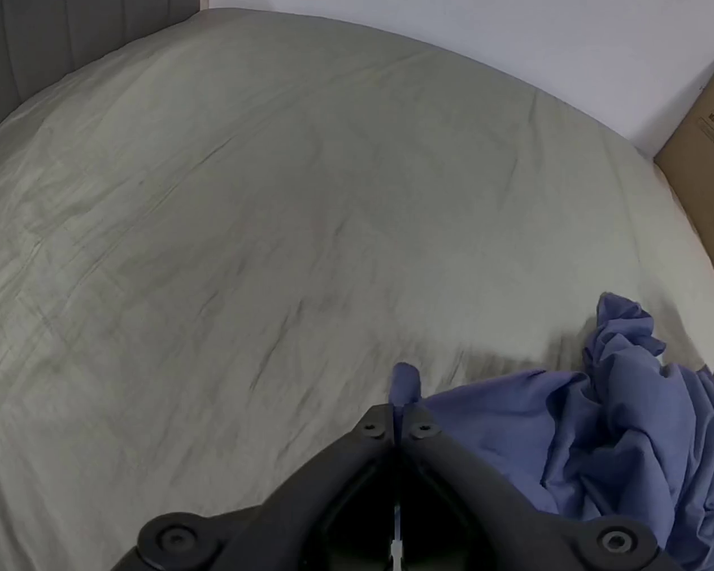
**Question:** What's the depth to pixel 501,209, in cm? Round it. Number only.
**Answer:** 30

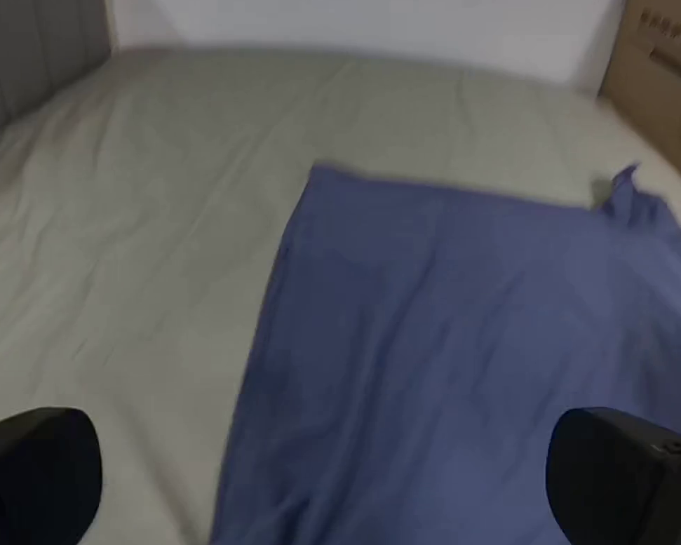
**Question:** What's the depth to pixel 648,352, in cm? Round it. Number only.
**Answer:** 35

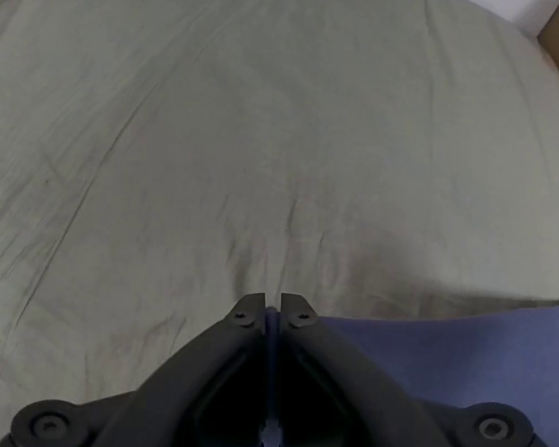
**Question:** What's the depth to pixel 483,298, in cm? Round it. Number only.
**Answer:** 24

